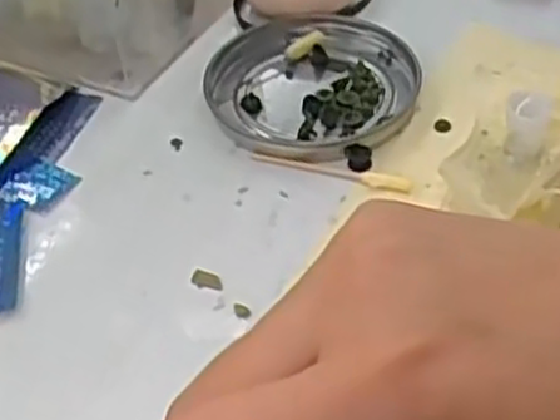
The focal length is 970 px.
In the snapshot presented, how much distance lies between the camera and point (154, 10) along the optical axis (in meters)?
0.38

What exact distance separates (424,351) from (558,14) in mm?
287

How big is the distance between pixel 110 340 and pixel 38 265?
0.04 m

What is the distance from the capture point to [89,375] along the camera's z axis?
0.28 metres

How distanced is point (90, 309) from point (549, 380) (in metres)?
0.18

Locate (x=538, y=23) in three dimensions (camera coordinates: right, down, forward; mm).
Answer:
(109, -80, 400)

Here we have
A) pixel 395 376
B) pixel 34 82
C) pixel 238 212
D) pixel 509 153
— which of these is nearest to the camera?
pixel 395 376

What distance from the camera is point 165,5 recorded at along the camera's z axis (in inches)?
15.32

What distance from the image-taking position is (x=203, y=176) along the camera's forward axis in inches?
13.47

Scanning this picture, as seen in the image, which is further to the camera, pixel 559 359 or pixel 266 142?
pixel 266 142

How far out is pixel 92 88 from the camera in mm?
381

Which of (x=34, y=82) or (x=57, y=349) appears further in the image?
(x=34, y=82)

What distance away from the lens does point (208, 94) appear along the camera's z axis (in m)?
0.36

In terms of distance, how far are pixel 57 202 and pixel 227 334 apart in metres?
0.09

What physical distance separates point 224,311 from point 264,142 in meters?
0.07

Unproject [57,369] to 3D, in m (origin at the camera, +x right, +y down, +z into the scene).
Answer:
(-0.063, 0.046, 0.288)

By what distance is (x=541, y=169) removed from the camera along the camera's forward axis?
28.4 centimetres

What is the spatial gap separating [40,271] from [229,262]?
0.06m

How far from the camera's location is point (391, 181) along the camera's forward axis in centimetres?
32.9

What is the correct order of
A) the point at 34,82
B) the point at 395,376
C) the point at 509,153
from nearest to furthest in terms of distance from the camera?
the point at 395,376 < the point at 509,153 < the point at 34,82

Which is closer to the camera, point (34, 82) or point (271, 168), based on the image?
point (271, 168)

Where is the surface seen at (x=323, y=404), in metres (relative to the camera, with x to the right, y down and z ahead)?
(0.007, 0.031, 0.155)

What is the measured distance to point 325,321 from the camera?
16.9 centimetres
